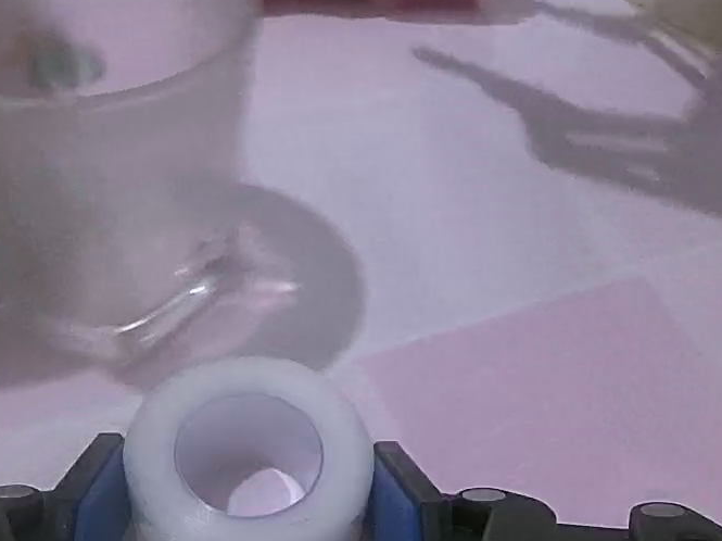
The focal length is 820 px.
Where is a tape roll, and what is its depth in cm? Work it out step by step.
Pixel: (249, 460)
Edges: (132, 507), (372, 466)
Span in pixels = sqrt((372 - 132)^2 + (507 - 466)^2) = 243 px
Physical span: about 4.1 cm
Depth = focal length * physical span / span in pixels = 820 * 4.1 / 243 = 13.8 cm
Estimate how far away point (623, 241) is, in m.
0.229
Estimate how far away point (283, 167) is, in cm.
24.3
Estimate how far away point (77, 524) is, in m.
0.106
